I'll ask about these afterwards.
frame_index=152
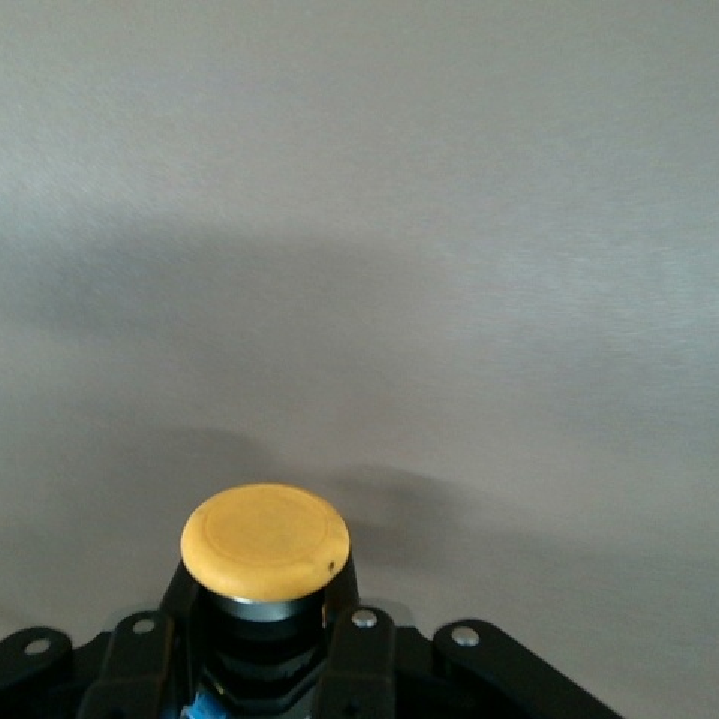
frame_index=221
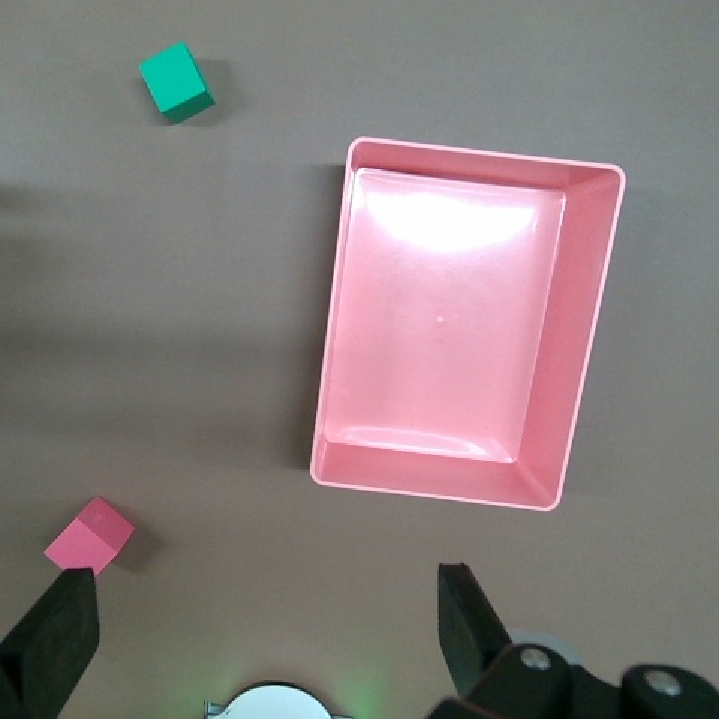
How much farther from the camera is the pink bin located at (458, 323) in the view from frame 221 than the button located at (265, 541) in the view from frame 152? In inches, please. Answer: 19.2 inches
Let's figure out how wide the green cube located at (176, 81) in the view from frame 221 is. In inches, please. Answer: about 2.1 inches
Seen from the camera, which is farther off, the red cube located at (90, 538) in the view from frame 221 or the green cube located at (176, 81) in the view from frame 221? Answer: the red cube
